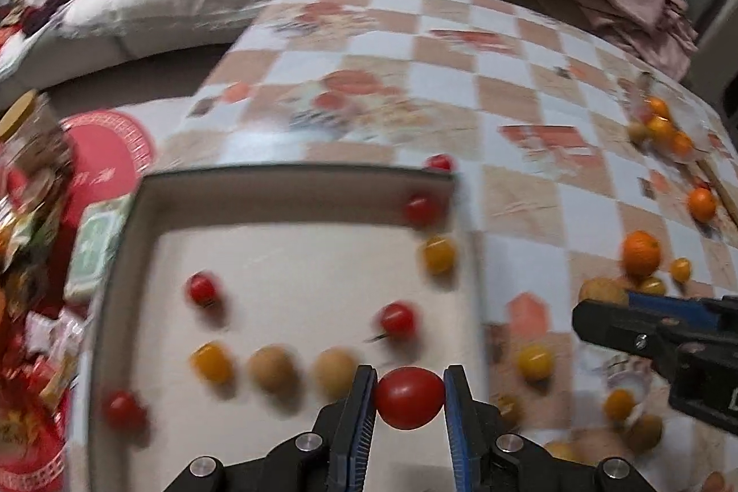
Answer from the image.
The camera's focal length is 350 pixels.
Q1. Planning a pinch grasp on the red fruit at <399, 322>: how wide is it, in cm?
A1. 2.1

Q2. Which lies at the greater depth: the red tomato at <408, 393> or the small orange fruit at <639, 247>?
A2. small orange fruit

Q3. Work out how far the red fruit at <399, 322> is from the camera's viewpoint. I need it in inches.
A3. 6.9

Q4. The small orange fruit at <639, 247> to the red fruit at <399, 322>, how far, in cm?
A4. 18.9

